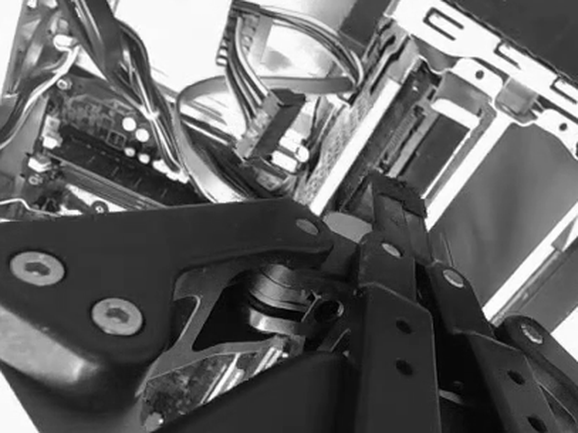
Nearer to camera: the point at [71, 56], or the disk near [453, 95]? The nearer one is the disk near [453, 95].
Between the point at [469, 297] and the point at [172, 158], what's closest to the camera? I'd say the point at [469, 297].
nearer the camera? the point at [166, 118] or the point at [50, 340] I'd say the point at [50, 340].
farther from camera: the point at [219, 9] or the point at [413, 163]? The point at [219, 9] is further away.
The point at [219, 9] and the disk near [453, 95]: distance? 194 mm
